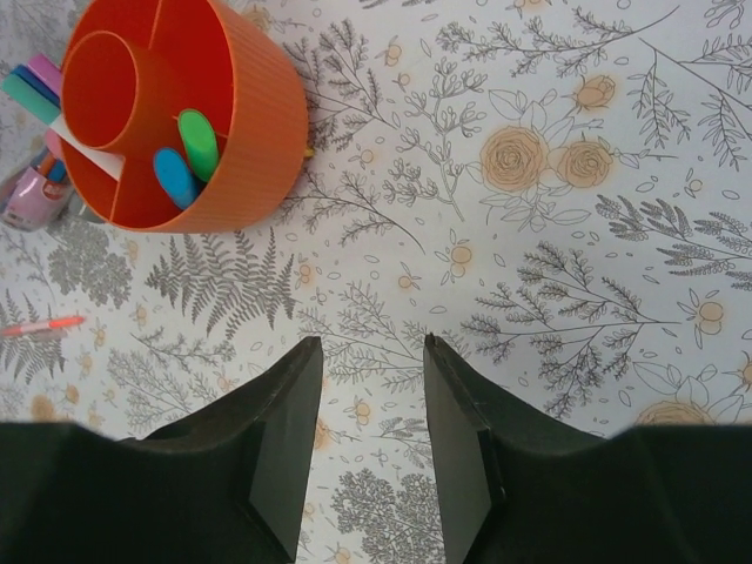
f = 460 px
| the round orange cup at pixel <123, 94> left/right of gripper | Left |
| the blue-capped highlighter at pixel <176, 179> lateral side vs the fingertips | Left |
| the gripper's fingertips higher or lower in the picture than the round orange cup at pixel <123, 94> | Lower |
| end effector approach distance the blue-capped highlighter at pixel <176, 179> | 11.2 cm |
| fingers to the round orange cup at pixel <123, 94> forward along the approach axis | 18.9 cm |
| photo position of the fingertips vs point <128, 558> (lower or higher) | Higher |
